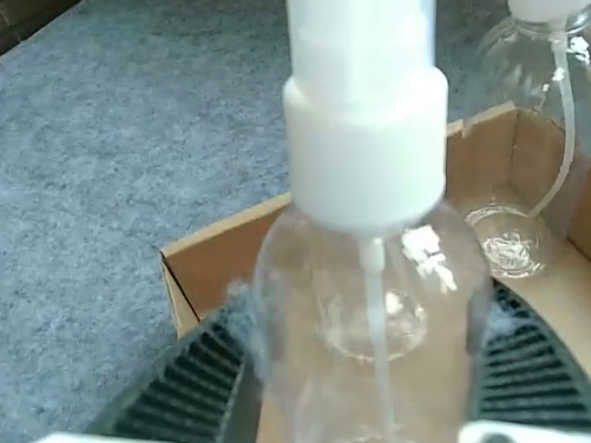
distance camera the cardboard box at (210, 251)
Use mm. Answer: 197 mm
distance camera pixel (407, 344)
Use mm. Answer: 104 mm
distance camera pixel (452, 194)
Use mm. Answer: 214 mm
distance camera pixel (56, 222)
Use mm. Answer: 273 mm
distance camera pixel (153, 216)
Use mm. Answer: 264 mm
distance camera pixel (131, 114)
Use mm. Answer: 322 mm
